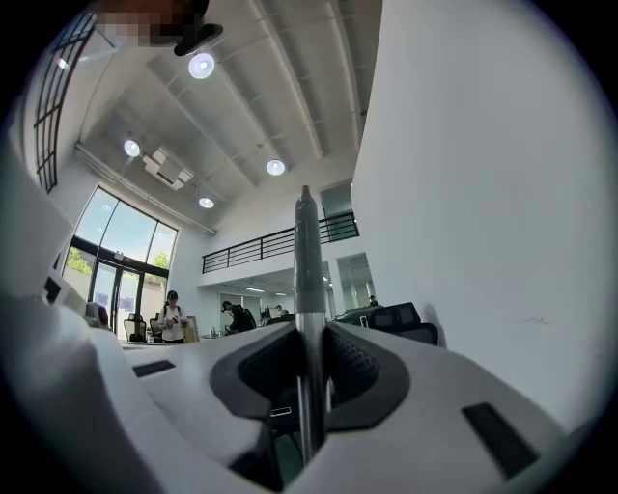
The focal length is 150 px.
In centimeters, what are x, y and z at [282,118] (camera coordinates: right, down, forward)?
(-101.7, -447.6, 389.1)

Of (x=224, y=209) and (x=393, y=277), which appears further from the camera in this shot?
(x=224, y=209)

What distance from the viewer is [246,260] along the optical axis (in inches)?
202.73

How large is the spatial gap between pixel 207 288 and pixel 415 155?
301.58 inches

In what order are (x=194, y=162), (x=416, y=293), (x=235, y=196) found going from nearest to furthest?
(x=416, y=293) < (x=194, y=162) < (x=235, y=196)

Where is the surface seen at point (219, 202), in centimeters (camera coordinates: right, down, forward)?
(-459.9, -234.2, 629.9)

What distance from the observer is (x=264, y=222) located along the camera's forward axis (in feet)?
17.744

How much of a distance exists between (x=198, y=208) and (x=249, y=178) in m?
3.027

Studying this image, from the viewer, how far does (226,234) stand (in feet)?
19.021

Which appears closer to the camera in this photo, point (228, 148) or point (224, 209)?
point (228, 148)

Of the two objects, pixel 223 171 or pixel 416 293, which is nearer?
pixel 416 293

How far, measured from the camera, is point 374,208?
6.148ft

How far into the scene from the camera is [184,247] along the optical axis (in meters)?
5.039

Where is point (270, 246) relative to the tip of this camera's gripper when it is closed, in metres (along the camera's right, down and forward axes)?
(-1.434, -0.144, 4.819)

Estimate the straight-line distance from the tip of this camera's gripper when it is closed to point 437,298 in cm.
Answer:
102.7

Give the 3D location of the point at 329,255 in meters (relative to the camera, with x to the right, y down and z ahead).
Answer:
(0.483, 0.168, 3.961)

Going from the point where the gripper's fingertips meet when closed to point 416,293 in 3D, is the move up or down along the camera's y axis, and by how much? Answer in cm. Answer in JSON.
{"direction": "down", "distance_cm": 32.0}

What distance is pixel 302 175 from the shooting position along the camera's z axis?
217.50 inches

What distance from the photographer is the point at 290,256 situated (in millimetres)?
4316

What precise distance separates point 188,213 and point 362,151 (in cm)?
727.7

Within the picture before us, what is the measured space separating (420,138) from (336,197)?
5908mm

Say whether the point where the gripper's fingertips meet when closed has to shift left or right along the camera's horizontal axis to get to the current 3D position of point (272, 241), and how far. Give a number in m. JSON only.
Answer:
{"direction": "left", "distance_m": 1.381}

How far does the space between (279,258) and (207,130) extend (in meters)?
5.069

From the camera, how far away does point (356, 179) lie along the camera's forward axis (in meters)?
2.441

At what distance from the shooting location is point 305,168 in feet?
18.312

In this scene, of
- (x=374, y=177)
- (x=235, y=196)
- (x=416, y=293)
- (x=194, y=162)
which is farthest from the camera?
(x=235, y=196)

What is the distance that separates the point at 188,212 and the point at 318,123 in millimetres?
6556
